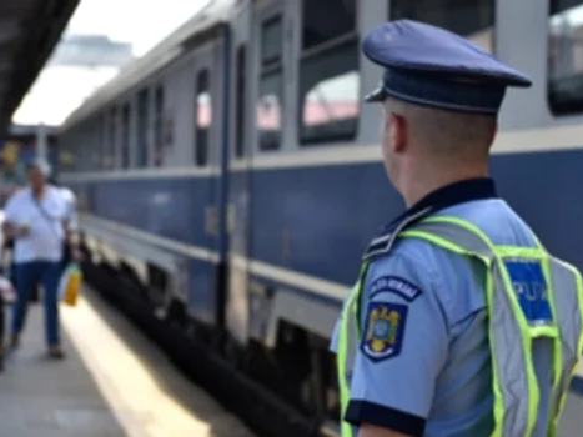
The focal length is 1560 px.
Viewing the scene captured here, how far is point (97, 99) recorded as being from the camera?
2177 cm

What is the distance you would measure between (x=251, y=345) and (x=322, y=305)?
9.86ft

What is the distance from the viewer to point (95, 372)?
40.4 feet

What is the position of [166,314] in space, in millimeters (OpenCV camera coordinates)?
(-1199, 917, 14949)

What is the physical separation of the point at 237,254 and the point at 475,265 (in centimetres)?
793

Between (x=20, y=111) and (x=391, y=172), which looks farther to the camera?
(x=20, y=111)

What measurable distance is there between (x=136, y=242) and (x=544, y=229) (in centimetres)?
1169

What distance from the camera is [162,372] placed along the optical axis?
13083mm

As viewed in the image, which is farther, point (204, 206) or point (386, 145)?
point (204, 206)

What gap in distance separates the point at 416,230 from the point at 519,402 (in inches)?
12.6

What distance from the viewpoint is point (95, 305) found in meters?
20.2

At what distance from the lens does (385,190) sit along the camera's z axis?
6849mm

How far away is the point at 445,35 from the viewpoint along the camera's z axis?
2.67 m

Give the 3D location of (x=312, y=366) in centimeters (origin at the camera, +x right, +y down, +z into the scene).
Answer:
(12, 86, 910)

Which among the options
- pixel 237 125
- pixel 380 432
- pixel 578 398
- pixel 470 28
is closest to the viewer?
pixel 380 432

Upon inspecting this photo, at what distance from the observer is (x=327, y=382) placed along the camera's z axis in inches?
344

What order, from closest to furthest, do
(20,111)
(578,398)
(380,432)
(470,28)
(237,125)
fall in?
(380,432), (578,398), (470,28), (237,125), (20,111)

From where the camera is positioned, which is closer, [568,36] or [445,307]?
[445,307]

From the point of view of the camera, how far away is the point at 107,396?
1096cm

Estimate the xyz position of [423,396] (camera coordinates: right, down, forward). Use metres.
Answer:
(0.20, 0.28, 2.42)

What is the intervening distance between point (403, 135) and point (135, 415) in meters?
7.96

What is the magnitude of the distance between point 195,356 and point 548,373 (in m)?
12.1

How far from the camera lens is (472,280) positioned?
2.49m
